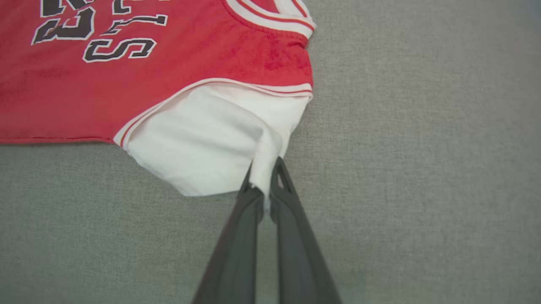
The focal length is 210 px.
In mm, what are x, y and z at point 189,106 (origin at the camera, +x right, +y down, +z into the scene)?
(-61, -33, 155)

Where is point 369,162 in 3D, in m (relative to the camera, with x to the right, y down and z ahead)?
(0.080, 0.010, 0.167)

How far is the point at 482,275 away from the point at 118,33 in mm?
376

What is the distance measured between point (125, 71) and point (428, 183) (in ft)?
0.91

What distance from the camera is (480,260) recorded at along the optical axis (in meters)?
0.15

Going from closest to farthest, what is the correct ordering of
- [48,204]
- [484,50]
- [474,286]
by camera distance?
[474,286] → [48,204] → [484,50]

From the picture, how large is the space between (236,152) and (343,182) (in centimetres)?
8.7

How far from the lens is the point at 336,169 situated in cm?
16.6

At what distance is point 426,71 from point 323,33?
4.00 inches

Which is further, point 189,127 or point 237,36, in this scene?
point 237,36

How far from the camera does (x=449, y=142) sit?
0.17 metres

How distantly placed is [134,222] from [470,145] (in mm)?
284

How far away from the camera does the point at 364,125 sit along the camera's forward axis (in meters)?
0.17

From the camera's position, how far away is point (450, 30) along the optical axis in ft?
0.66

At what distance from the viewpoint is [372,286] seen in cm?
15.0

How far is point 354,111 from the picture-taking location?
176mm

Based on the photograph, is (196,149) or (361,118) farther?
(361,118)

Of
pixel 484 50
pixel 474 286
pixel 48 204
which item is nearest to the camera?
pixel 474 286

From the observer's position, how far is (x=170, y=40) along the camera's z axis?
19.1 cm

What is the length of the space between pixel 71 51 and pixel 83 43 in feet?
0.04

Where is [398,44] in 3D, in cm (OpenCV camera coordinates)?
(12.3, -10.2, 19.4)

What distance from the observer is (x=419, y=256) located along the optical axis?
15.2cm

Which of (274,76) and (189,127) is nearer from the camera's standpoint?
(189,127)
